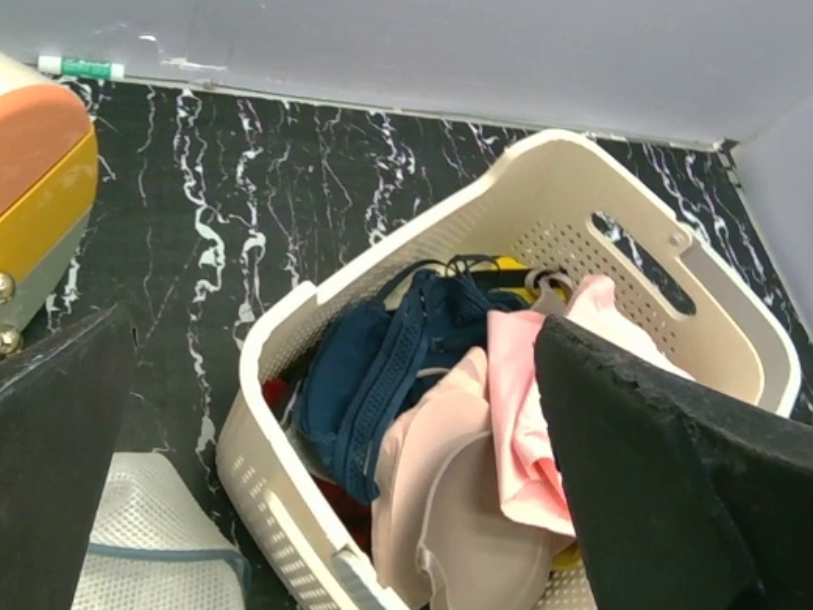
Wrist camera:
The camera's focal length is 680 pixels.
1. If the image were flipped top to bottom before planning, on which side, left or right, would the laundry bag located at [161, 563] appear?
left
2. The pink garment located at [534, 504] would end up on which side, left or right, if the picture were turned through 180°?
left
